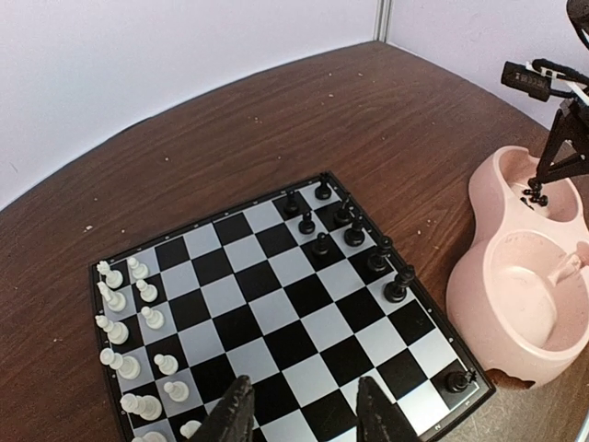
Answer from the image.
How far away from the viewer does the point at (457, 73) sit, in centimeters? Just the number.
62.4
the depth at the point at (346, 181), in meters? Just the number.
0.357
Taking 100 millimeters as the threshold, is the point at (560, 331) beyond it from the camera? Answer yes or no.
Yes.
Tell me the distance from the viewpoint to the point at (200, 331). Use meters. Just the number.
0.231
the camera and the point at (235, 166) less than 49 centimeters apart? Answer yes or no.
Yes.
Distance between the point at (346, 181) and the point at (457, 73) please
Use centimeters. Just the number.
53.1
